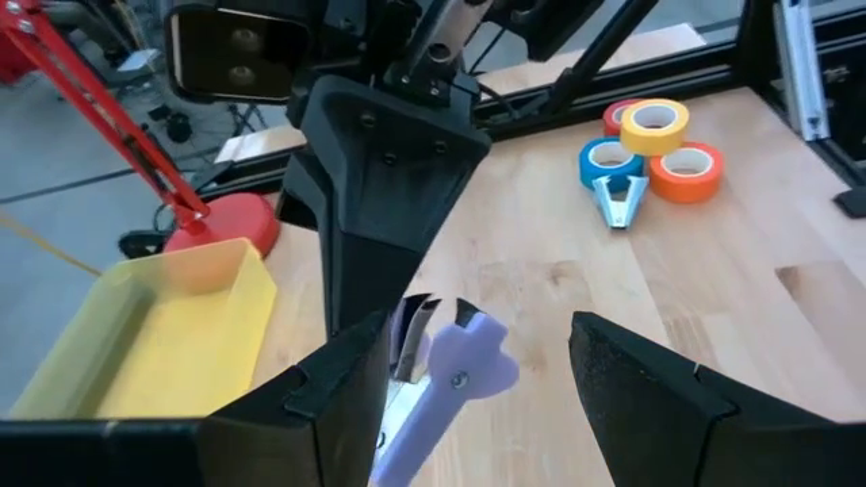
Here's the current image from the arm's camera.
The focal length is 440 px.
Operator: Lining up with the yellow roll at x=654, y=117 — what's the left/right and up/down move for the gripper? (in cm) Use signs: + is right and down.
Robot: [20.6, -3.0]
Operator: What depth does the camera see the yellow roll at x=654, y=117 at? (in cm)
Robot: 43.6
